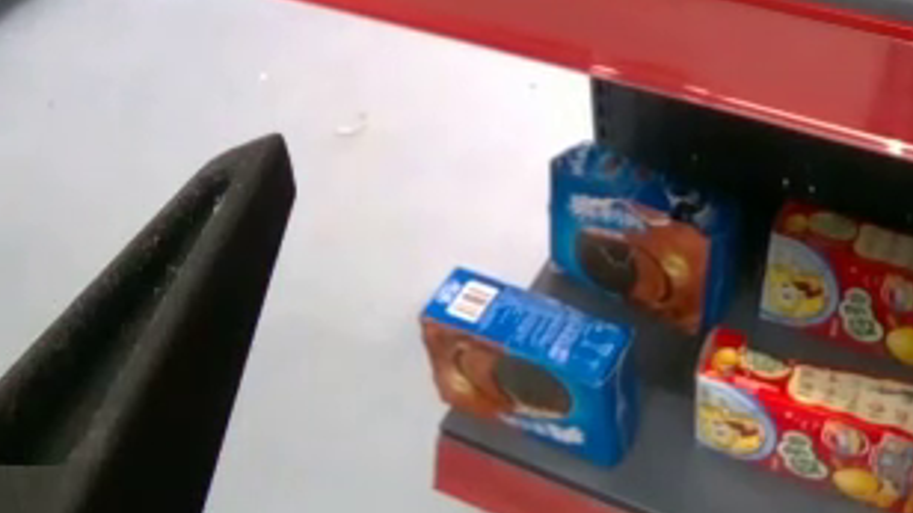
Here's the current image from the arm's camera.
Longest side of the small blue box located at [641, 229] — how long, in inches? Tell me briefly. -> 5.4 inches end to end.
